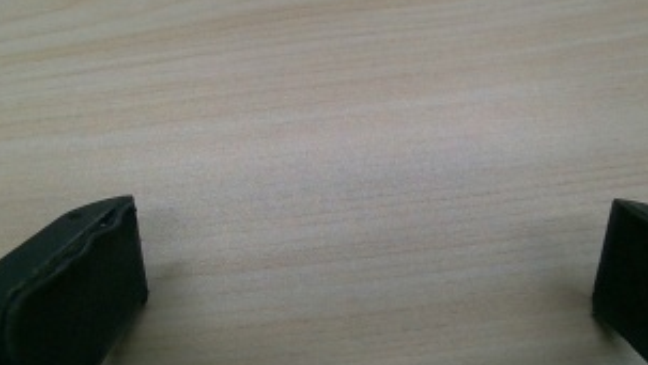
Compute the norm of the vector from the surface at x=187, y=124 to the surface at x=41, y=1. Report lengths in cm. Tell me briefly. Straight line: 7 cm.
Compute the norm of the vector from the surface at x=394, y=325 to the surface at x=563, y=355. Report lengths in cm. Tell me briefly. Straight line: 4 cm.
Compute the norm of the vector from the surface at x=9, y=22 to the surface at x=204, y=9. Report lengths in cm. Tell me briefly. Straight line: 6 cm.
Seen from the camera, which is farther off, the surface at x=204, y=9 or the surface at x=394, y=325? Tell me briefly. My answer is the surface at x=204, y=9.
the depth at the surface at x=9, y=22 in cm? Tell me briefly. The surface at x=9, y=22 sits about 14 cm away.
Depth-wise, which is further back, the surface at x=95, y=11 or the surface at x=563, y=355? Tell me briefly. The surface at x=95, y=11 is farther.
